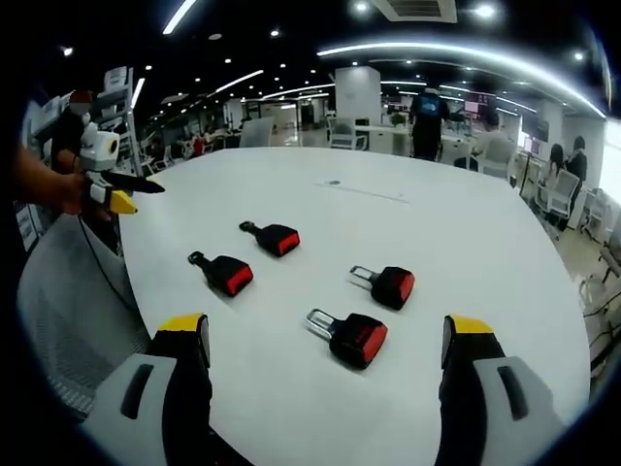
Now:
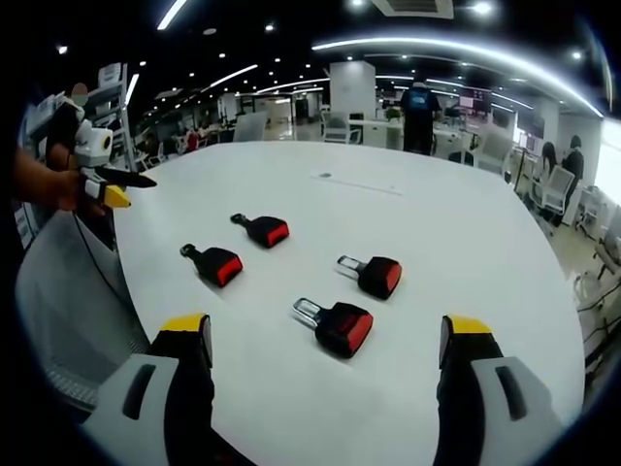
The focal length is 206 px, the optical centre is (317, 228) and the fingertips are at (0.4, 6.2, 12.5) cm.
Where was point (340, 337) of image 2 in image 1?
[355, 348]
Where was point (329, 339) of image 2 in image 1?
[344, 351]
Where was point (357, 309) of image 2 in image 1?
[371, 320]
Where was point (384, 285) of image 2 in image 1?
[398, 296]
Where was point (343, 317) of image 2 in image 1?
[357, 329]
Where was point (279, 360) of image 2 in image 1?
[293, 371]
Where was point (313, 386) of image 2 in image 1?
[327, 397]
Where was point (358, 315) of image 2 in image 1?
[373, 326]
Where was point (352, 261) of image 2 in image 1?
[365, 271]
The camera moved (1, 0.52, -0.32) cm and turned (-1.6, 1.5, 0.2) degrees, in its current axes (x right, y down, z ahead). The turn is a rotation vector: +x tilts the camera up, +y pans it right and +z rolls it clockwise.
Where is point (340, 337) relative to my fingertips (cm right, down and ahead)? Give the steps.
In image 1: (355, 348)
Lens distortion: too large to triangulate
Estimated depth ≈ 17.6 cm
Right of the camera ≈ 2.2 cm
Down from the camera ≈ 10.4 cm
From the fingertips = (right, down, depth) − fingertips = (2.2, 10.4, 17.6) − (0.4, 6.2, 12.5) = (1.8, 4.2, 5.1) cm
Is that point where the fingertips would close? no
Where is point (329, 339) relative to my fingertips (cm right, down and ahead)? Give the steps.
In image 1: (344, 351)
Lens distortion: too large to triangulate
Estimated depth ≈ 18.0 cm
Right of the camera ≈ 1.2 cm
Down from the camera ≈ 10.9 cm
From the fingertips = (right, down, depth) − fingertips = (1.2, 10.9, 18.0) − (0.4, 6.2, 12.5) = (0.8, 4.7, 5.5) cm
Is that point where the fingertips would close? no
